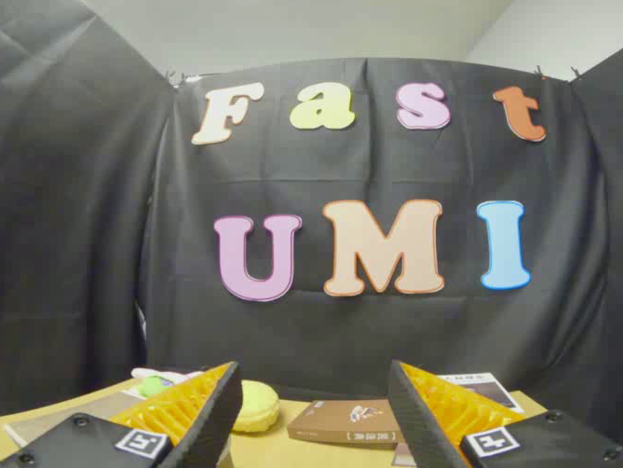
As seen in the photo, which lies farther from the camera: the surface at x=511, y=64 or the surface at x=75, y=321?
the surface at x=511, y=64

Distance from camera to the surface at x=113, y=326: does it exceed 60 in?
no

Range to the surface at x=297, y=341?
approx. 36.7 in

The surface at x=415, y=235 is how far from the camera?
approx. 36.3 in

